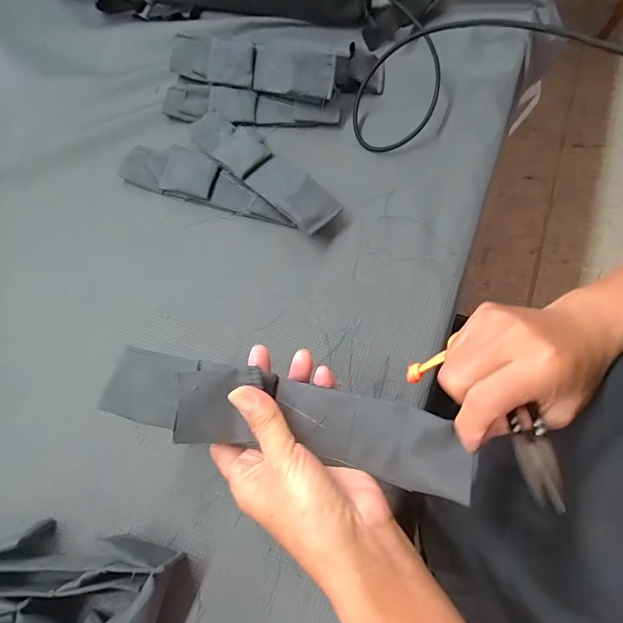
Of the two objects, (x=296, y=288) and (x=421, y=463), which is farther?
(x=296, y=288)

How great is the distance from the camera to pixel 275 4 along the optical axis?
0.518 meters

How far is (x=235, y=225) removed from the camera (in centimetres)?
43.0

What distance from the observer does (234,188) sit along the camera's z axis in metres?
0.434

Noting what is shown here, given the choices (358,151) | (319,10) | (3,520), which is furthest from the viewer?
(319,10)

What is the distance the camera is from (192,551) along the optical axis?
1.094 feet

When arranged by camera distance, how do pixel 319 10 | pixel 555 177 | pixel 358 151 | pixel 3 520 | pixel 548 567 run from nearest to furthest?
pixel 548 567, pixel 3 520, pixel 358 151, pixel 319 10, pixel 555 177

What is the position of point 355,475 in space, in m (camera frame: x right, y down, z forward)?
(0.026, 0.093, 0.248)

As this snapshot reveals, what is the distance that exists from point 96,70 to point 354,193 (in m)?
0.385

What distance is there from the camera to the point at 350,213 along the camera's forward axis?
0.426 meters

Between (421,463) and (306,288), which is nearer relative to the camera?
(421,463)

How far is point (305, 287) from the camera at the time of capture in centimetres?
40.6

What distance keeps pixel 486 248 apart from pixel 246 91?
3.540ft

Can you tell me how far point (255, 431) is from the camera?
25.0cm

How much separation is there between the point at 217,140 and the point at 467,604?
0.477m

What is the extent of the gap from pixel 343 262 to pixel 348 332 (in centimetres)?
7.1

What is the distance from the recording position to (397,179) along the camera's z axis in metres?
0.435

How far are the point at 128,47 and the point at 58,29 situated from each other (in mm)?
126

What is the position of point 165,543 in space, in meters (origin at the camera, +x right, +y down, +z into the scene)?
(-0.108, 0.173, 0.336)

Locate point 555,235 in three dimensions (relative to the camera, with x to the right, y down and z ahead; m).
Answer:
(0.812, -0.253, 1.331)

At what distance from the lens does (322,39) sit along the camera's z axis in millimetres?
512

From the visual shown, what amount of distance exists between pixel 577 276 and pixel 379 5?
111.3 cm

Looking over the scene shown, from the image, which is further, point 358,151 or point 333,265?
point 358,151
